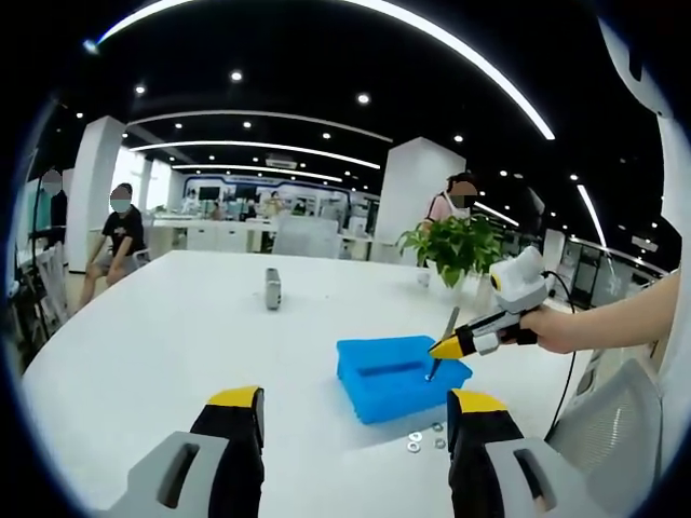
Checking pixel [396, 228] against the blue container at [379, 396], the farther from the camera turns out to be pixel [396, 228].
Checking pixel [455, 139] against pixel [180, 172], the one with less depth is pixel [455, 139].
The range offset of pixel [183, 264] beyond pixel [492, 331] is 43 centimetres.
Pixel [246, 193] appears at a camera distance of 446 centimetres.
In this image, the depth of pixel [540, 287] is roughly 22 centimetres.
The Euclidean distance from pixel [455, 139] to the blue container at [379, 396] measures 375 centimetres.
